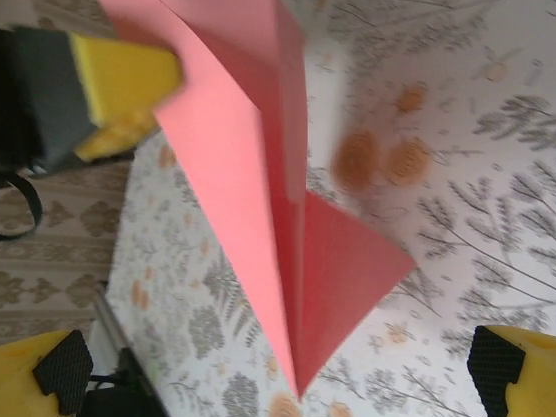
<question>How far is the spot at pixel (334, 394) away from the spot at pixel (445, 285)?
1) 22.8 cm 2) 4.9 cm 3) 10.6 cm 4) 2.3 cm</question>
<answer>3)</answer>
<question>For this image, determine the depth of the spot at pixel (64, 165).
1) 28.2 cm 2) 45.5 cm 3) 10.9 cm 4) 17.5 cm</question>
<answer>4)</answer>
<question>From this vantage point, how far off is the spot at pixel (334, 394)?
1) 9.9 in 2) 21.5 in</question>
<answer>1)</answer>
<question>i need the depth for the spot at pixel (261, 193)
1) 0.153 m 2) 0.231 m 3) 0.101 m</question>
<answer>1)</answer>
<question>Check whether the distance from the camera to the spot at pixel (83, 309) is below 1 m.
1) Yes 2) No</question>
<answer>1)</answer>
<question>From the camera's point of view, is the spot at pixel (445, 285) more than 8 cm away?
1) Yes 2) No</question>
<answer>1)</answer>
